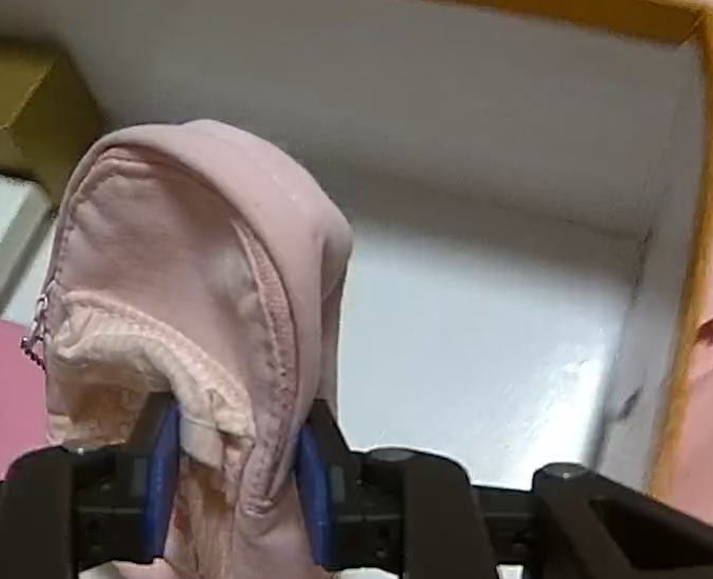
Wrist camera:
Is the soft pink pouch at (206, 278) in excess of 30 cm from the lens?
no
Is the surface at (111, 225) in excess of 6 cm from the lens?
yes
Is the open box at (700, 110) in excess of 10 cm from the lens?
yes
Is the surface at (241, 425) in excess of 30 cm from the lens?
no
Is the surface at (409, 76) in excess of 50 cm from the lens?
no
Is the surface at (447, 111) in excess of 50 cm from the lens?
no
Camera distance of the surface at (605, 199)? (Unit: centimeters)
about 26 cm
